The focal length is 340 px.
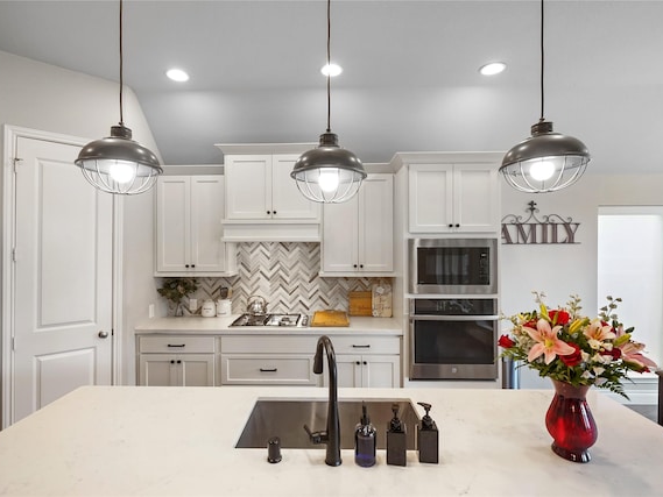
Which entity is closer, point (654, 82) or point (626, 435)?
point (626, 435)

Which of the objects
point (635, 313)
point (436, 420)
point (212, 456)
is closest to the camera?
point (212, 456)

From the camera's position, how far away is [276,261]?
131 inches

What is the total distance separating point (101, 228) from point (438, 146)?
2901 millimetres

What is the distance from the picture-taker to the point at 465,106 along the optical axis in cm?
280

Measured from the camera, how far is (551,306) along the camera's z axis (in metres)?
3.41

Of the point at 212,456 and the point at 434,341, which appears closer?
the point at 212,456

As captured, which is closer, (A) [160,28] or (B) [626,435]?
(B) [626,435]

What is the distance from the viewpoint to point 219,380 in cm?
270

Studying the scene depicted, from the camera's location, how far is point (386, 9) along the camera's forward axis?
186 cm

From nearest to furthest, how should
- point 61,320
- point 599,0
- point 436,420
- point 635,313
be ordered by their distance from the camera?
point 436,420
point 599,0
point 61,320
point 635,313

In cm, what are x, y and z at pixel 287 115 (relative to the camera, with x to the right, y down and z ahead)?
(-38, -115, 289)

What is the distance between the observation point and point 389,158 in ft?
10.7

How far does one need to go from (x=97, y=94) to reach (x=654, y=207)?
16.8 ft

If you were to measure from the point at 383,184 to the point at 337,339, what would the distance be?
1405mm

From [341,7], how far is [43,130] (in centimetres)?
210

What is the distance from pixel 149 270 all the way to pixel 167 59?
1735mm

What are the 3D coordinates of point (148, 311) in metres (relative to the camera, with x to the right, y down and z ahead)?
(-1.64, 0.56, 2.97)

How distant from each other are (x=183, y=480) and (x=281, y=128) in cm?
269

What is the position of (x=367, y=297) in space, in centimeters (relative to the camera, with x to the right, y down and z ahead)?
(35, 47, 325)

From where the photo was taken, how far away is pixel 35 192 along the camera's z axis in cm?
220

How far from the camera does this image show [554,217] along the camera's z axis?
3395mm

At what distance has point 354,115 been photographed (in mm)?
2869
